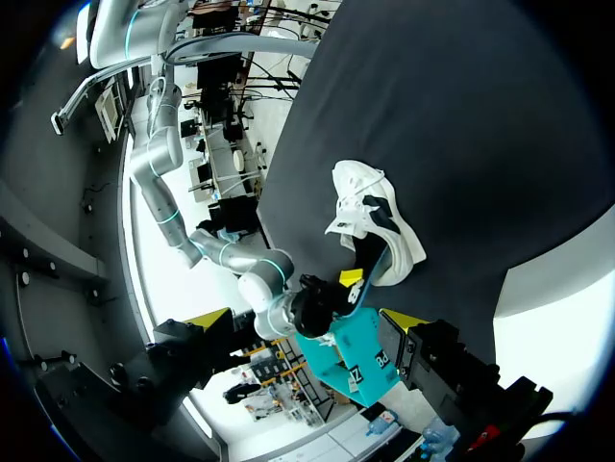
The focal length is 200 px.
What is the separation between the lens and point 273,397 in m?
2.615

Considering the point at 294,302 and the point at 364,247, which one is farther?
the point at 294,302

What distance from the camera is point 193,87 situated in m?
2.899

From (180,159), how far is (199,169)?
3295mm

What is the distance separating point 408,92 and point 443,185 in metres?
0.180

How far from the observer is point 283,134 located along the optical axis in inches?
26.98

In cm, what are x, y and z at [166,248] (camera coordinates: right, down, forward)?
(-242.6, 22.3, 294.3)

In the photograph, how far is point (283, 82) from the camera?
1805 mm

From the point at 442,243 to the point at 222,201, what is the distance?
2401mm

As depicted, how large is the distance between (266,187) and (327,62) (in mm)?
689

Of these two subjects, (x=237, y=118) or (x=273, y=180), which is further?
(x=237, y=118)

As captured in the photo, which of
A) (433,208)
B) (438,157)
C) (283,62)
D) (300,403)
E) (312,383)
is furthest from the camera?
(312,383)

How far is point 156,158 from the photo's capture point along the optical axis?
0.431m

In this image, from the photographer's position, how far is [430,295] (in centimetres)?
36.2

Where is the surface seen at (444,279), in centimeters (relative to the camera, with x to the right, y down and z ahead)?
(27.3, 8.6, 32.5)

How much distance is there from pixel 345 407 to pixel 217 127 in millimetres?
6013

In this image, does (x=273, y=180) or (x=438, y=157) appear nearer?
(x=438, y=157)

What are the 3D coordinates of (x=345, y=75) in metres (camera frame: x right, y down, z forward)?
(0.094, -0.378, 0.362)

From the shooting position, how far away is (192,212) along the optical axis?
10.850 feet

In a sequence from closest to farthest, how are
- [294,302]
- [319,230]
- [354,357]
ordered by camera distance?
[294,302] < [354,357] < [319,230]

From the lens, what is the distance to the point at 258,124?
271.8 centimetres

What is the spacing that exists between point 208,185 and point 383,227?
140.11 inches

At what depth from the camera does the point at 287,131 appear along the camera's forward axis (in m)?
0.656
